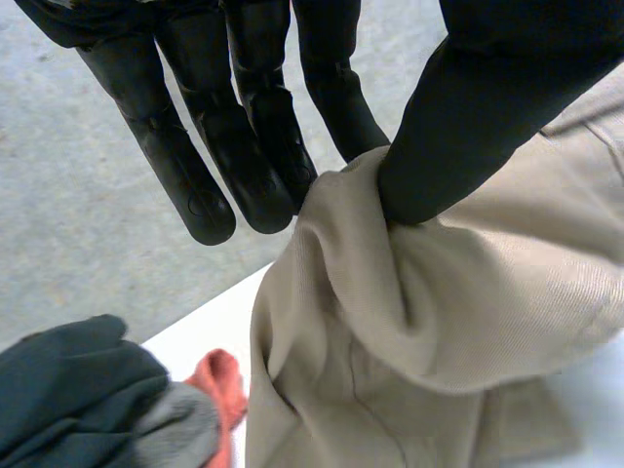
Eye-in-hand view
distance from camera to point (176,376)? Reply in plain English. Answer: Along the camera's viewing axis, point (176,376) is 20.7 inches out.
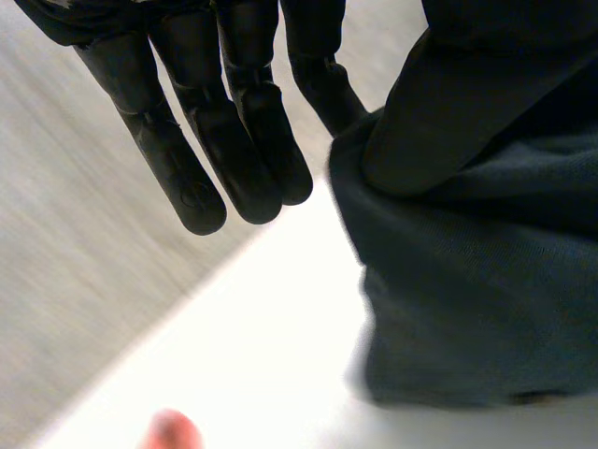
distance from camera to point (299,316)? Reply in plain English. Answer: Along the camera's viewing axis, point (299,316) is 15.8 inches out.
